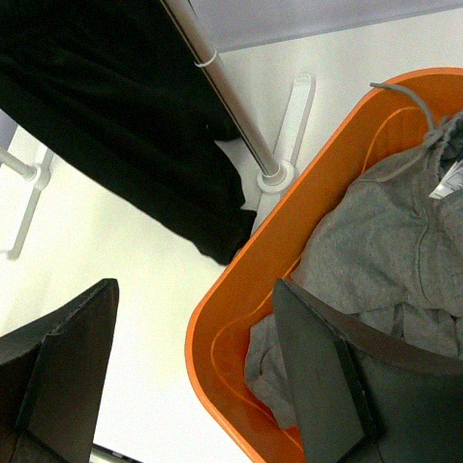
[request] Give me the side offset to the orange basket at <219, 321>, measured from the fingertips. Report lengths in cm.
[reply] right 2.3 cm
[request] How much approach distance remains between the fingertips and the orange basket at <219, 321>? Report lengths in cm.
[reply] 10.2 cm
